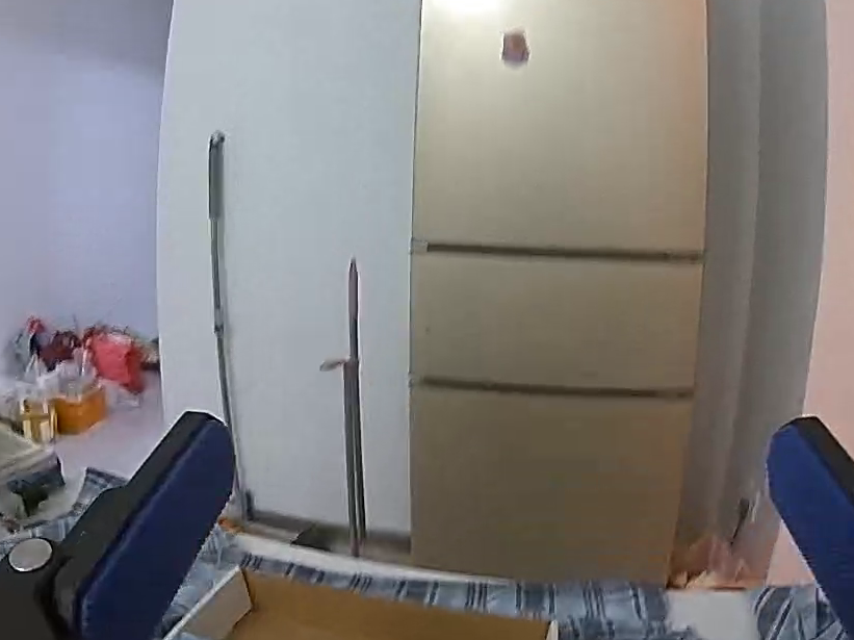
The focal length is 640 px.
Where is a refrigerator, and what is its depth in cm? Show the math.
Location: (559, 180)
Opposite edges: (413, 199), (704, 208)
Span in the image = sqrt((704 - 413)^2 + (208 - 199)^2) = 291 px
True span ≈ 51.3 cm
Distance = focal length * true span / span in the image = 640 * 51.3 / 291 = 112.8 cm
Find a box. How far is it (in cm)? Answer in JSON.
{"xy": [310, 631], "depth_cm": 39.5}
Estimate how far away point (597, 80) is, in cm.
108.3
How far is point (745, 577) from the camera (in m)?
1.222
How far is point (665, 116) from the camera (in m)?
1.074
